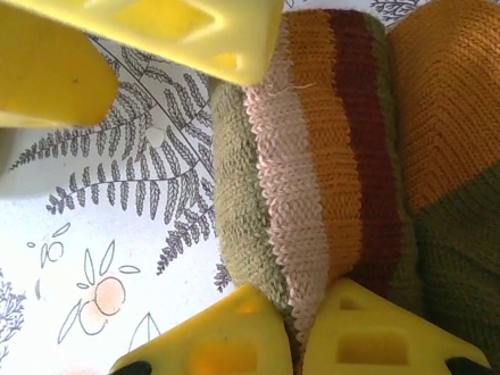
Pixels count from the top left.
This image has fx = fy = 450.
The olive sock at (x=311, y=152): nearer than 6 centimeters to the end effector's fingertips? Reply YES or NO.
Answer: YES.
